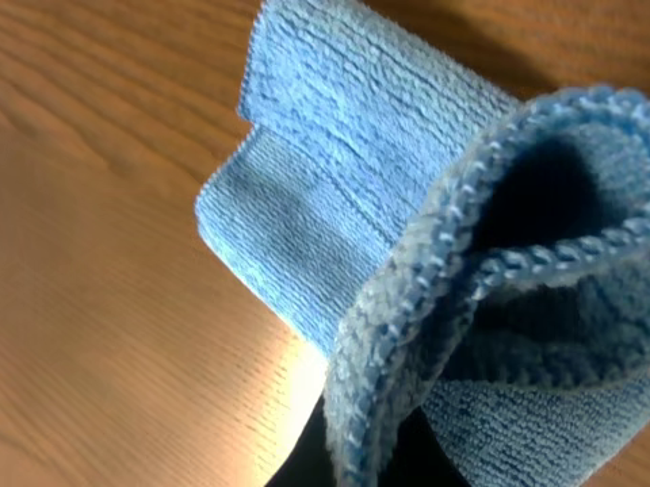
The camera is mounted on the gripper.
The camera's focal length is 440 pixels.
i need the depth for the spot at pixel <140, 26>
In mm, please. It's 224 millimeters away.
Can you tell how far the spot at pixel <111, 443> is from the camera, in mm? The spot at pixel <111, 443> sits about 247 millimeters away.
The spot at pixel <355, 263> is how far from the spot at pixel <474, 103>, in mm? It's about 69 millimeters.
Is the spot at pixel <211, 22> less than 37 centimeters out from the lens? yes
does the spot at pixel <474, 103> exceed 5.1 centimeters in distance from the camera yes
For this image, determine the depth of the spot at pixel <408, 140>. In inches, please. Somewhere near 5.5 inches.
